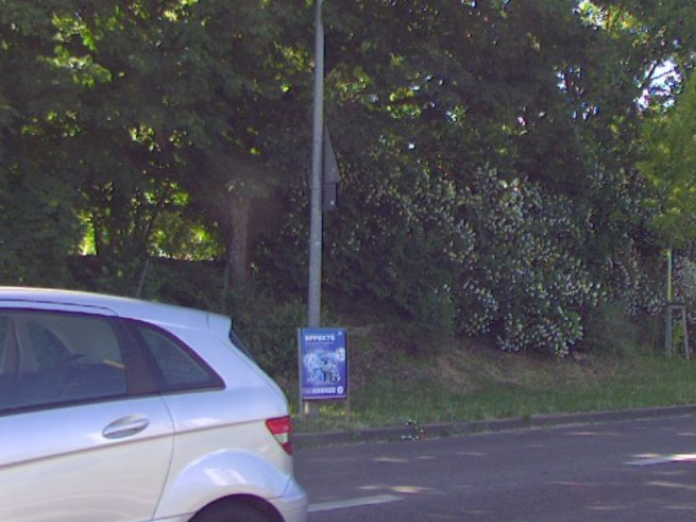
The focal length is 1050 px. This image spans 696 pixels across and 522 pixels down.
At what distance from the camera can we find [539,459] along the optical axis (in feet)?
35.8

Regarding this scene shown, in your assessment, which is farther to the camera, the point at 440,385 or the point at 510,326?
the point at 510,326

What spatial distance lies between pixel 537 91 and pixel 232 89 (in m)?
4.58

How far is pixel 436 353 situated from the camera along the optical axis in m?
18.5

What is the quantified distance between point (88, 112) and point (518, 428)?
6.90 meters

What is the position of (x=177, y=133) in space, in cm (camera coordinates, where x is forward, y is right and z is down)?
(1412, -226, -163)

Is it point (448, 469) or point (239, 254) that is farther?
point (239, 254)

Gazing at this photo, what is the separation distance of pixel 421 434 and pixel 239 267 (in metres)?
4.80

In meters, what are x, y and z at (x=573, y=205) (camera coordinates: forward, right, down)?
(22.99, 4.87, -1.13)

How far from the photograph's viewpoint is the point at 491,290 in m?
20.2

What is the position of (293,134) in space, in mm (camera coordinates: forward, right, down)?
(14602, -749, -1661)

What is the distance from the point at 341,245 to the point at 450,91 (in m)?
4.95

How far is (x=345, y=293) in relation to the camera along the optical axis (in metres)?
19.6

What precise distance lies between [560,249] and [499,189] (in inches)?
78.9

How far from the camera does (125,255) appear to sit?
17164mm

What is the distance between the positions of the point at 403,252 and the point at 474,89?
4.93 m

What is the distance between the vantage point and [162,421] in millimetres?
4665

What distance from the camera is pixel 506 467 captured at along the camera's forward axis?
34.1ft

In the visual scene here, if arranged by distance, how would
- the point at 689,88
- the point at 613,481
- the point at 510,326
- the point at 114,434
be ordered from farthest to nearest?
the point at 689,88 > the point at 510,326 > the point at 613,481 > the point at 114,434

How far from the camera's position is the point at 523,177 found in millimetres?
26240

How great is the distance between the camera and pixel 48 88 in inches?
520

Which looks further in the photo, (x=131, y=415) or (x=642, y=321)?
(x=642, y=321)

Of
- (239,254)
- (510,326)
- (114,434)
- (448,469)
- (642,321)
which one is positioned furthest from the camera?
(642,321)
